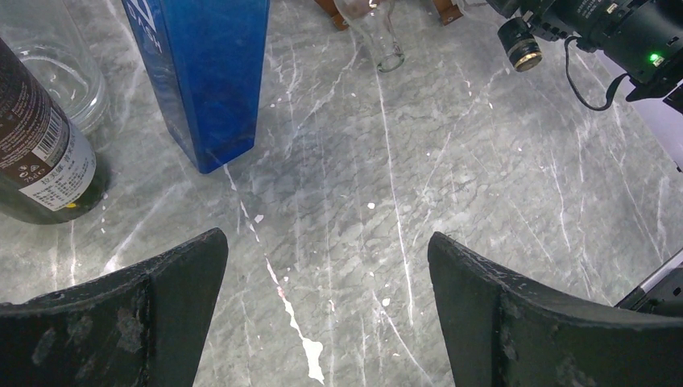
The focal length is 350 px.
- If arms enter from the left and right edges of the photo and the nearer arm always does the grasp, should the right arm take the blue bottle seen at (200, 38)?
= no
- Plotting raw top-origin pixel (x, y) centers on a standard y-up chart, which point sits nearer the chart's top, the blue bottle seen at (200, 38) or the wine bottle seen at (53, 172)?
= the wine bottle
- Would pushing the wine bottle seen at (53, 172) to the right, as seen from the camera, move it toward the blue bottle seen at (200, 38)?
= yes
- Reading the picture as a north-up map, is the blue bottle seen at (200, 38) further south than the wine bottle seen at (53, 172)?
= no
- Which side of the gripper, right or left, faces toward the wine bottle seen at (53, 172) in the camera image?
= left
